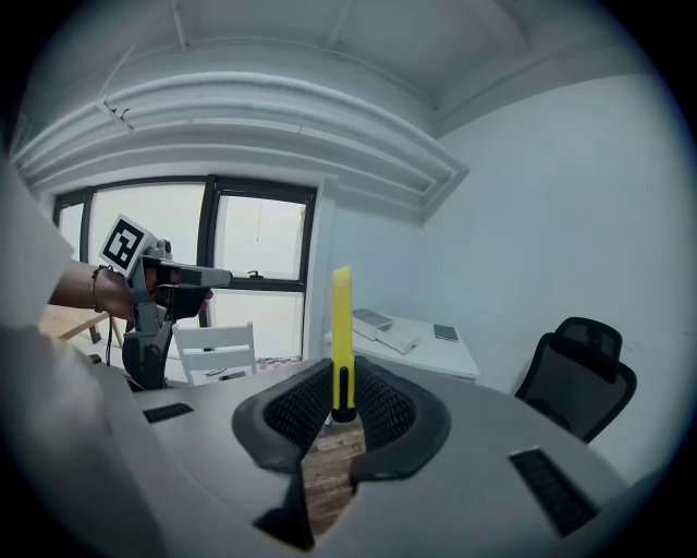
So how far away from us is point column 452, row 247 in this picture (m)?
1.218 meters
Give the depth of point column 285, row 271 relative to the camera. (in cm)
143.5 centimeters
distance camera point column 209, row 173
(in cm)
96.9 centimeters
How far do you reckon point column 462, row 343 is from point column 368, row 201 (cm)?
126.9 centimeters
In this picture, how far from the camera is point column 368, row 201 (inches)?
51.8 inches
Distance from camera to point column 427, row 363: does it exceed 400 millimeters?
Yes
